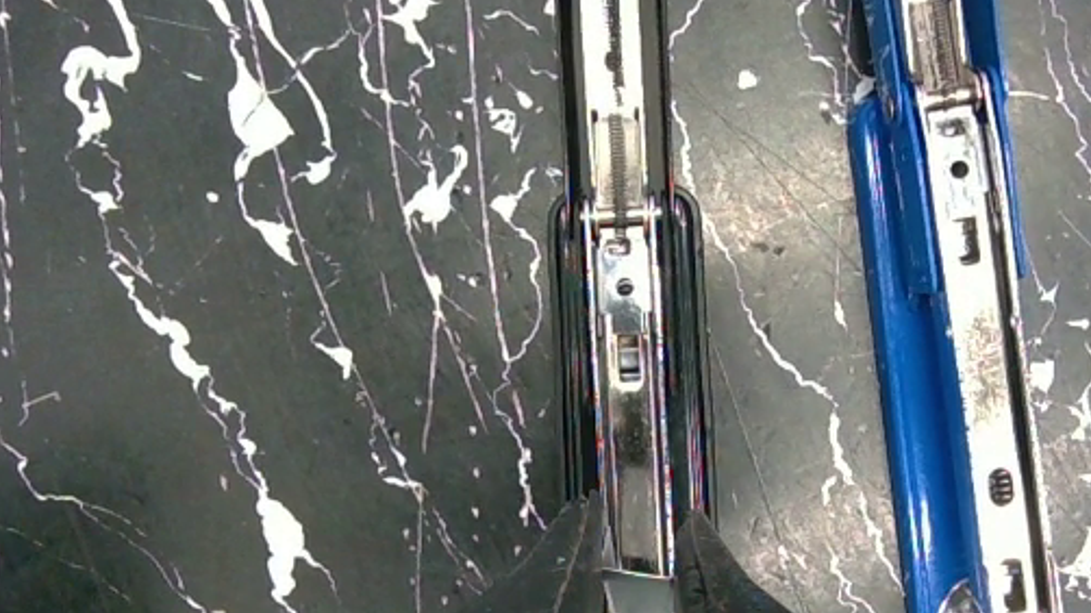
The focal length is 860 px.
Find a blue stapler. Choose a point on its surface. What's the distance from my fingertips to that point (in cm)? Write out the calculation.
Where the fingertips would meet: at (638, 527), depth ~ 14.9 cm
Blue stapler: at (929, 135), depth ~ 18.1 cm
Ahead = object depth - fingertip depth = 18.1 - 14.9 = 3.2 cm
Right of the fingertips ~ 6.2 cm
Down from the fingertips ~ -7.9 cm
Distance = sqrt(ahead**2 + right**2 + down**2) = sqrt(3.2**2 + 6.2**2 + (-7.9)**2) = 10.5 cm
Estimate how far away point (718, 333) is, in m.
0.216
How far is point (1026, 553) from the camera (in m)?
0.192
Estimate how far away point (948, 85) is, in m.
0.180
